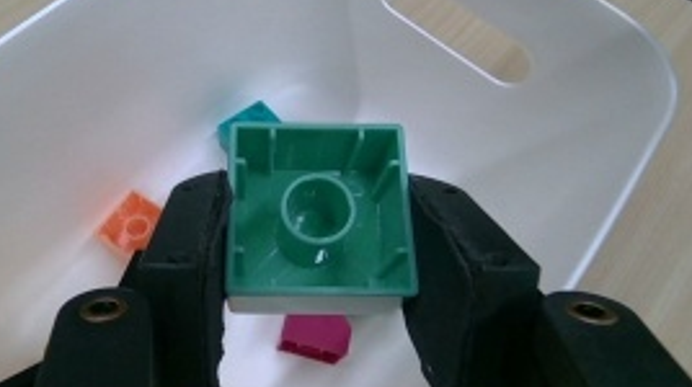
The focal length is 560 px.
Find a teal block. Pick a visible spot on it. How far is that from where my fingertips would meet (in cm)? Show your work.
Where the fingertips would meet: at (319, 225), depth: about 11.2 cm
Teal block: at (331, 205), depth: about 9.2 cm
Ahead = object depth - fingertip depth = 9.2 - 11.2 = -2.0 cm
Right of the fingertips: about 0.0 cm
Down from the fingertips: about -0.5 cm
Distance = sqrt(ahead^2 + right^2 + down^2) = sqrt((-2.0)^2 + 0.0^2 + (-0.5)^2) = 2.1 cm
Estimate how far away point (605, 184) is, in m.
0.19
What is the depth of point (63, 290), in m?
0.29
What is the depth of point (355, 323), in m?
0.29
